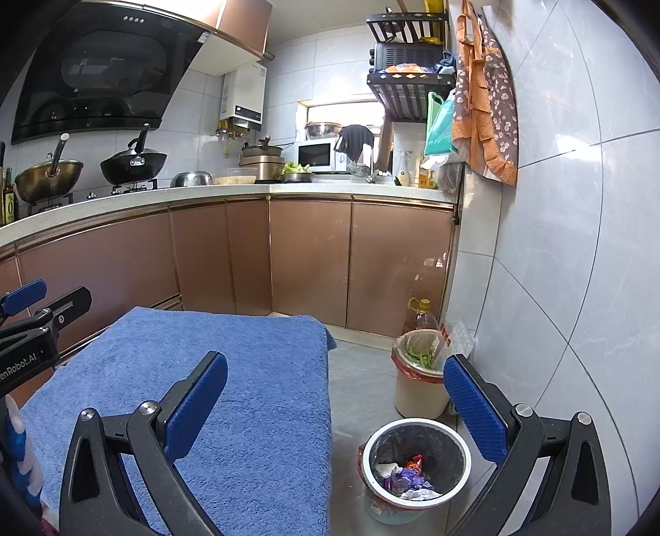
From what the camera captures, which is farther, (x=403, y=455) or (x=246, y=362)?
(x=403, y=455)

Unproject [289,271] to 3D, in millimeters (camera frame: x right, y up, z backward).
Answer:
(-242, 53, -1312)

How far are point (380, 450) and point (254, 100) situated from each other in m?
2.044

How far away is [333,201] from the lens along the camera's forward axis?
43.87 inches

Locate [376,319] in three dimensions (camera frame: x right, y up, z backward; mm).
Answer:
(196, -187, -1218)

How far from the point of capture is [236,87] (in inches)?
48.20

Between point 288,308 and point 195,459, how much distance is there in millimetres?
1170

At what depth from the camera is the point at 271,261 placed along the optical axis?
1.334 metres

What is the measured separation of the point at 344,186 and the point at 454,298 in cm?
65.8

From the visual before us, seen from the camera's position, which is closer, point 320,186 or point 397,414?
point 397,414

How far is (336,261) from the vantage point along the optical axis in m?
1.198

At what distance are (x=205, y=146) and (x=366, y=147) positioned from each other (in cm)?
102.3

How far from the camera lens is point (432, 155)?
28.57 inches

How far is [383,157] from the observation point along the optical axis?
144.5cm

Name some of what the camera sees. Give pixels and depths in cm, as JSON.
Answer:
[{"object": "oil bottle", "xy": [421, 318], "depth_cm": 102.7}, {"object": "bin", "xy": [417, 437], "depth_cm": 53.5}]

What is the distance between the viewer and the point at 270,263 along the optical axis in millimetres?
1342

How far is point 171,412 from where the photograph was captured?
0.062 meters

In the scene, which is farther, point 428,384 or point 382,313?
point 382,313
